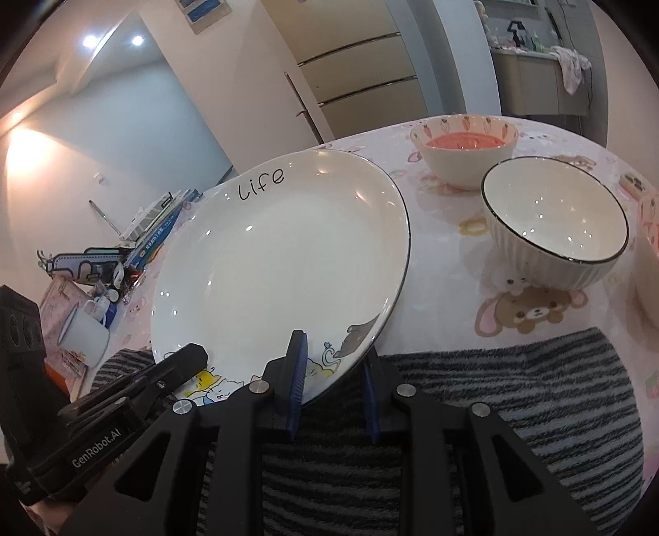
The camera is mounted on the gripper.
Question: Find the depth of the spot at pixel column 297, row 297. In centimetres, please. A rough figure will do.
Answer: around 16 centimetres

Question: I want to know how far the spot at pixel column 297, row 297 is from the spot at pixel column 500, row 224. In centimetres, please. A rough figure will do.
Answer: around 13 centimetres

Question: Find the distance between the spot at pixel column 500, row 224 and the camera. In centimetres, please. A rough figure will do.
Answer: around 12 centimetres

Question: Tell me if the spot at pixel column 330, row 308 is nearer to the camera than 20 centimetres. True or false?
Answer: true

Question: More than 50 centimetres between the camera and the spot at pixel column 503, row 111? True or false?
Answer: true

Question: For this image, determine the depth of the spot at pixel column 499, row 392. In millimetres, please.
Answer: around 86 millimetres

